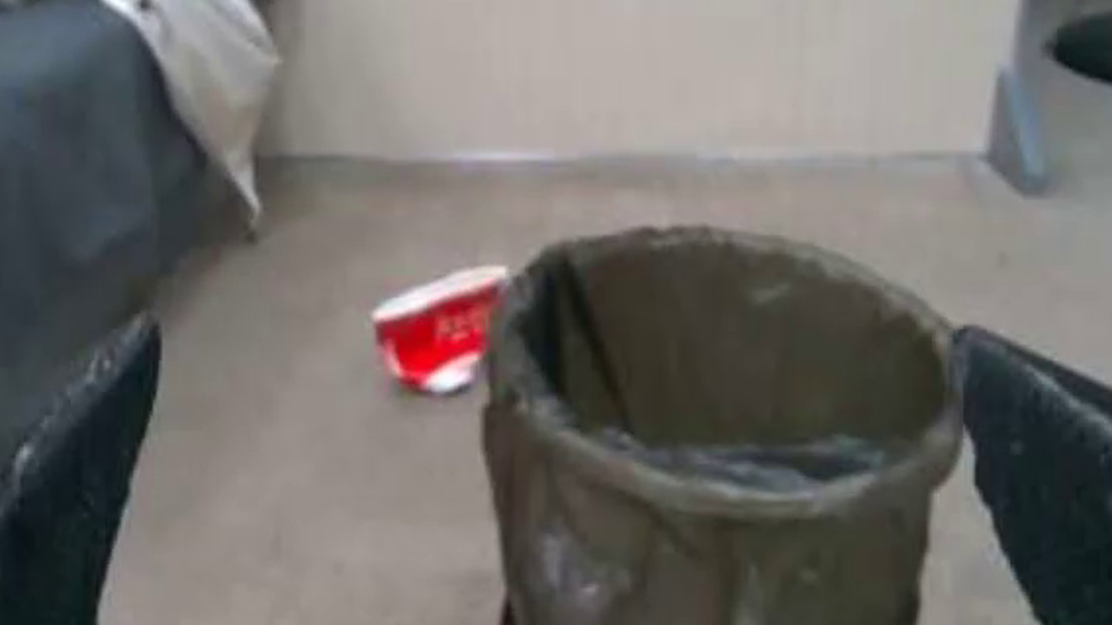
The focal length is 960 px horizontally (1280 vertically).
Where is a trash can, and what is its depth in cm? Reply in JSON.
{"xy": [723, 420], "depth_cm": 63.9}
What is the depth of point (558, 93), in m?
1.516
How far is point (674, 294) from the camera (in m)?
0.622
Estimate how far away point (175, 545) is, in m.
0.834
